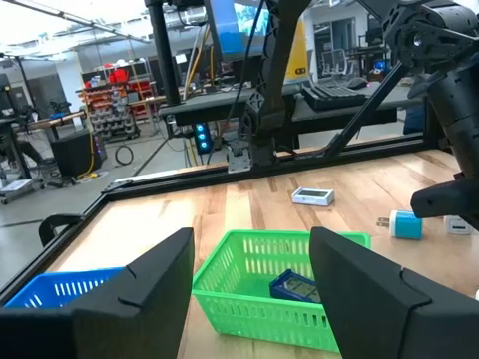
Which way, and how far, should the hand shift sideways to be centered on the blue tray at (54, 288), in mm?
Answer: Roughly 196 mm to the left for the blue tray at (54, 288).
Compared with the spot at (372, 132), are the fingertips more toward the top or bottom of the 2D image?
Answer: The fingertips are nearer the bottom of the 2D image than the spot at (372, 132).
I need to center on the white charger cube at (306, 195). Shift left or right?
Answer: From what I can see, right.
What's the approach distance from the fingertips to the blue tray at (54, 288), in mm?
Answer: 191 mm in the pointing direction.
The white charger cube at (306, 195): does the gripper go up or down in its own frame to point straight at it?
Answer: For pointing at the white charger cube at (306, 195), the required vertical shift in gripper coordinates is down.
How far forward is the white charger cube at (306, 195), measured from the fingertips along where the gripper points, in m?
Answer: Approx. 0.402 m.
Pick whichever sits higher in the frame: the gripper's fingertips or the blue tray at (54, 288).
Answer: In the frame, the gripper's fingertips appear higher than the blue tray at (54, 288).
